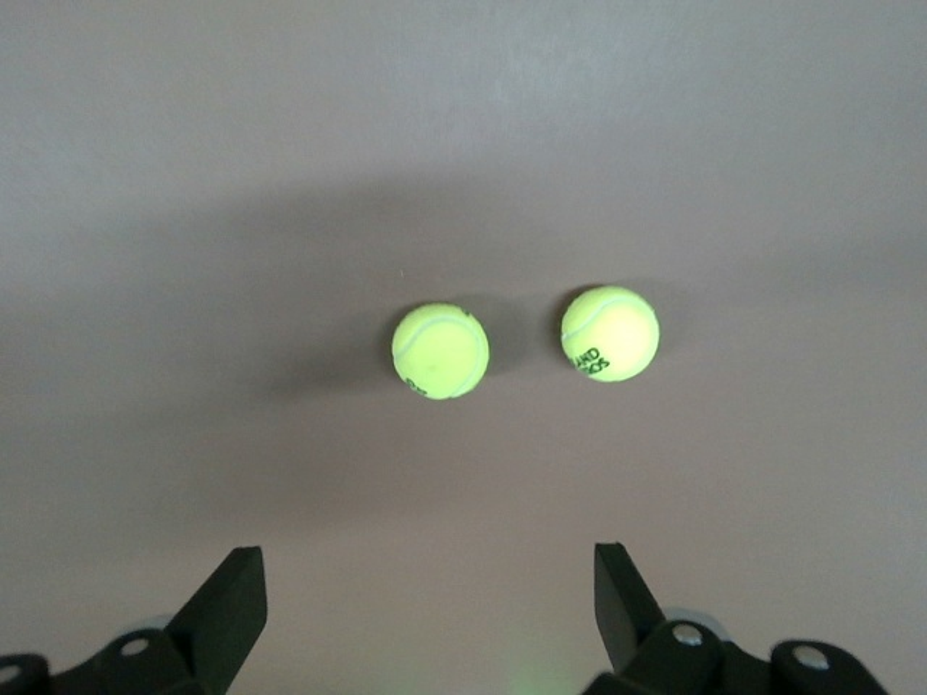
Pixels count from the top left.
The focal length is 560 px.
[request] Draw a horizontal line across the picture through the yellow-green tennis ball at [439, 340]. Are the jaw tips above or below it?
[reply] In the picture, the jaw tips are below the yellow-green tennis ball at [439, 340].
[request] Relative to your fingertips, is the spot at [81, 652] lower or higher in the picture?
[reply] In the picture, the spot at [81, 652] appears lower than the fingertips.
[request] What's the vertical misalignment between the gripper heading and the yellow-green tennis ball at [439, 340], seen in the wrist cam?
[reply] Around 41 millimeters up, I think.
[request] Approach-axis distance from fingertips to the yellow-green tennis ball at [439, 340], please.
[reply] I'd say 214 millimeters.
